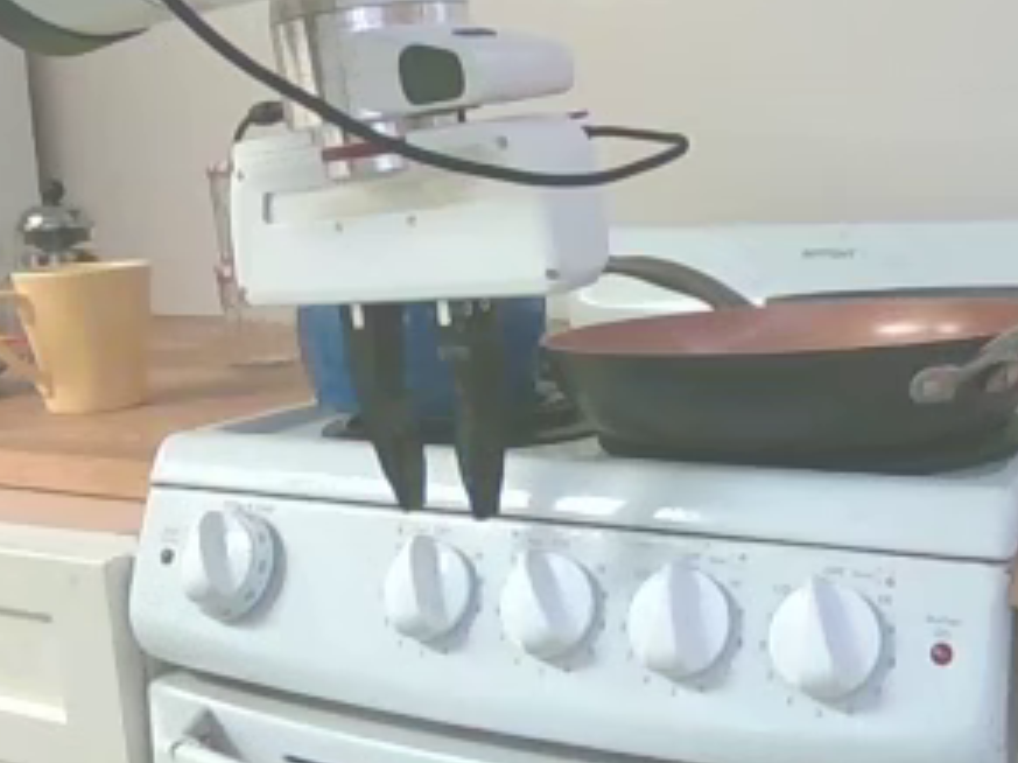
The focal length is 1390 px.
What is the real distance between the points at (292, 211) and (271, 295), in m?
0.044
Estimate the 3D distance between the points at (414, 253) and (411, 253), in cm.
0.2
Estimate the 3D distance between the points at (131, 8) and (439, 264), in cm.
15.8
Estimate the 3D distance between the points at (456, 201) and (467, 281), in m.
0.034
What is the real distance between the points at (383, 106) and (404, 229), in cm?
5.8
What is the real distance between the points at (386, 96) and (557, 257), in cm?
9.7
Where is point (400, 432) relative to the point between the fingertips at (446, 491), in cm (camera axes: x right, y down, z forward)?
-2.1, -2.7, 0.3
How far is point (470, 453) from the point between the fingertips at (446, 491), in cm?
3.7
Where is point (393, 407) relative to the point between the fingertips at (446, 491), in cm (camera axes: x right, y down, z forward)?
-2.4, -3.9, 0.0
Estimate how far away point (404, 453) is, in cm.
64.3
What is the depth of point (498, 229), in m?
0.566
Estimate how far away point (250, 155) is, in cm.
64.4
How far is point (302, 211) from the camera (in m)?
0.635
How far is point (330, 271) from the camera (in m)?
0.628
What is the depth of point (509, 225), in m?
0.563
